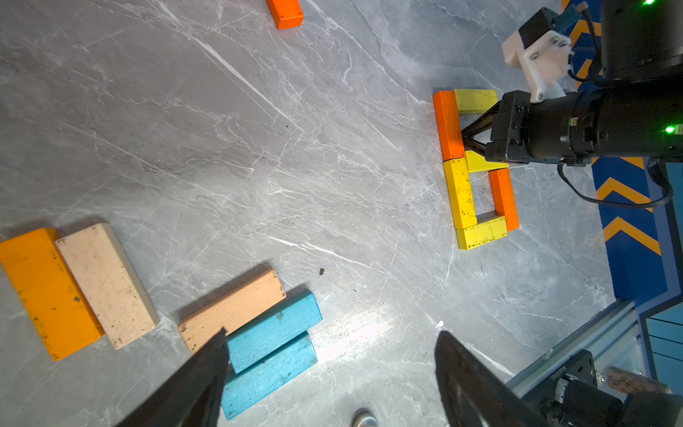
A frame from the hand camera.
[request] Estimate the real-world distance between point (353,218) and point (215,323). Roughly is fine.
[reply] 7 inches.
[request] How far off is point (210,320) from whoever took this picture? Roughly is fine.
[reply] 8 inches.
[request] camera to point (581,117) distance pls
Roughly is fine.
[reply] 8 inches.
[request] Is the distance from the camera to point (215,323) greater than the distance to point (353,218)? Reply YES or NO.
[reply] NO.
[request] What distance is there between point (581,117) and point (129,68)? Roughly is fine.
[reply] 16 inches.
